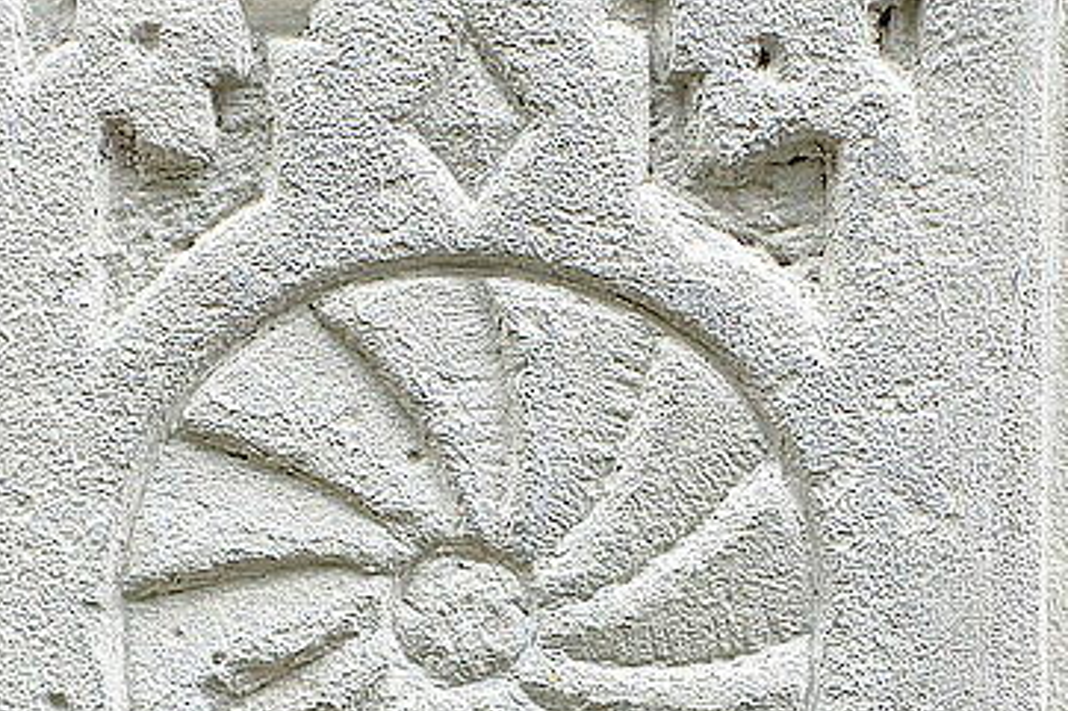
Grasp planning: width of the diamond shaped carving at (470, 122)? (in cm)
Answer: 4.1 centimeters
Range to the diamond shaped carving at (470, 122)? (in cm)
Answer: 99.2 centimeters
Report the point-to-point distance between the diamond shaped carving at (470, 122) and the circular carved medallion at (467, 621). (in cm)
Answer: 17.8 centimeters
